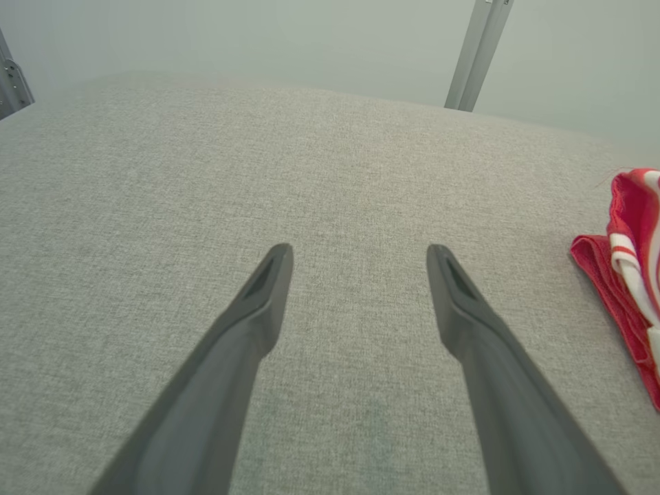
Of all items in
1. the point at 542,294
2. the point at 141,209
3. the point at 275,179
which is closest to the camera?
the point at 542,294

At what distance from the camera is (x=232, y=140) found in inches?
11.27

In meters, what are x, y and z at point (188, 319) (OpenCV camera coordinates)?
(-0.070, 0.036, 0.172)

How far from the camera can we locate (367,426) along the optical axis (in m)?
0.148

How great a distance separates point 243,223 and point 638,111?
89.6cm

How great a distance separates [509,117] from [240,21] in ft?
1.976

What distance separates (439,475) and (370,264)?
108 millimetres

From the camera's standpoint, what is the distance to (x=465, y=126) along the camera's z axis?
359 mm

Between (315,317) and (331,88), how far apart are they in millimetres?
653

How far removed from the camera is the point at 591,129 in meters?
0.699

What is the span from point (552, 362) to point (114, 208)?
0.273 meters

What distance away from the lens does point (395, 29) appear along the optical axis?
2.029 feet

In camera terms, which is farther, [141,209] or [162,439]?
[141,209]

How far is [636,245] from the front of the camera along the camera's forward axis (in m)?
0.173

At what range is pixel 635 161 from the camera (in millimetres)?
345

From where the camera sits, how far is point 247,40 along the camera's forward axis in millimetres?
664

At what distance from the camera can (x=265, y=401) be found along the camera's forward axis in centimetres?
15.1

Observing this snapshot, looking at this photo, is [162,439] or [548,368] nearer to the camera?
[162,439]

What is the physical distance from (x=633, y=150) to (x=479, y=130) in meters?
0.212

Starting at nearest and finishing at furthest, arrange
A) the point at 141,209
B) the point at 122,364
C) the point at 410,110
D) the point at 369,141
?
the point at 122,364, the point at 141,209, the point at 369,141, the point at 410,110

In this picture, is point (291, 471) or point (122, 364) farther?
point (122, 364)

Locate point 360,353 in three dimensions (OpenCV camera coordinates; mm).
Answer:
(15, 52, 166)

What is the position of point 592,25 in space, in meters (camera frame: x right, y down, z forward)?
(0.498, -0.422, 0.572)
